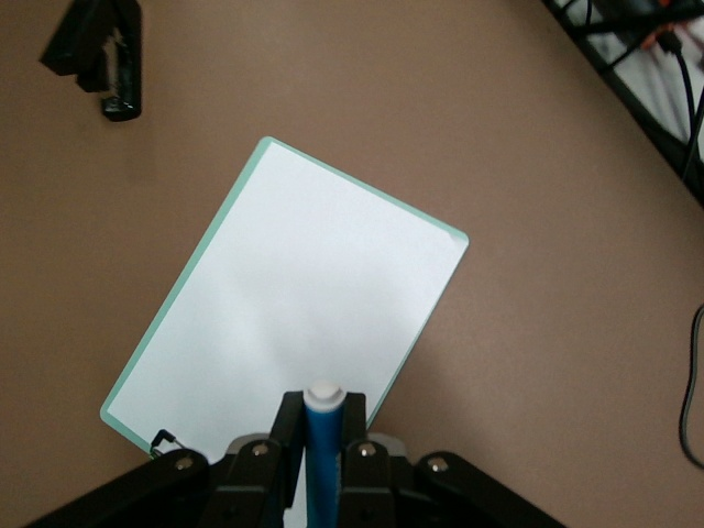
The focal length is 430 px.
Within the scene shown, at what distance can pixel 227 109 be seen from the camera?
1.399 feet

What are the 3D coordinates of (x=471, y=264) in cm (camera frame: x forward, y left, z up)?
(36.7, -10.1, 0.1)

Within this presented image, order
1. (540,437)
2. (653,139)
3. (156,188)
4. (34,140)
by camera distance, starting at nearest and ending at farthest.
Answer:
(540,437) → (653,139) → (156,188) → (34,140)

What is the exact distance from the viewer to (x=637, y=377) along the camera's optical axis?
0.334 metres

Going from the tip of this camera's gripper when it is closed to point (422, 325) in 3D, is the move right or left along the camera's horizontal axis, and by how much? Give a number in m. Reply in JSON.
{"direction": "right", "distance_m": 0.069}

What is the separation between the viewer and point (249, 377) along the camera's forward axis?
1.234 ft

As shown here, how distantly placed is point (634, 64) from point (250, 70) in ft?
1.191

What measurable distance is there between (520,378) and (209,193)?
1.078ft

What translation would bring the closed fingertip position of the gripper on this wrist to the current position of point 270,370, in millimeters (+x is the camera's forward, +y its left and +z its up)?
(211, 64, -32)

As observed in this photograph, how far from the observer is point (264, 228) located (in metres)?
0.398

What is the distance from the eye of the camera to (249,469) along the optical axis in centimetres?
10.9

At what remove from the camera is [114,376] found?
0.397 m

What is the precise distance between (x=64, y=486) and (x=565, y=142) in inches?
21.61

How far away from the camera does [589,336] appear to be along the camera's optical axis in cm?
34.4

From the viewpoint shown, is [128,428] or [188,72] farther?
[188,72]

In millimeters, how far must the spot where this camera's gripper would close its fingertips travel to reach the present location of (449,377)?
213

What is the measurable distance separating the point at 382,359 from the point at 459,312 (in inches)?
3.01

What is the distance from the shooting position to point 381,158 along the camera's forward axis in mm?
394

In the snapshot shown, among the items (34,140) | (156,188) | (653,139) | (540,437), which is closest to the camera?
(540,437)

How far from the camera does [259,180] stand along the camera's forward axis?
0.407 meters

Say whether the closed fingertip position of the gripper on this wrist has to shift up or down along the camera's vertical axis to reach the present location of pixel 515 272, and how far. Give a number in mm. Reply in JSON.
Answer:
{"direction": "up", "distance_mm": 54}

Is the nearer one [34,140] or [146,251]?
[146,251]

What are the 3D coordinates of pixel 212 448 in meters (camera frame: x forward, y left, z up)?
(0.370, 0.124, -0.159)

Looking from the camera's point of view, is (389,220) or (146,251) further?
(146,251)

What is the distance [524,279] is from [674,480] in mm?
184

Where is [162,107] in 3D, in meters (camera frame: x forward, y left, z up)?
(0.438, 0.199, 0.165)

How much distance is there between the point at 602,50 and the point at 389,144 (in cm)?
21.4
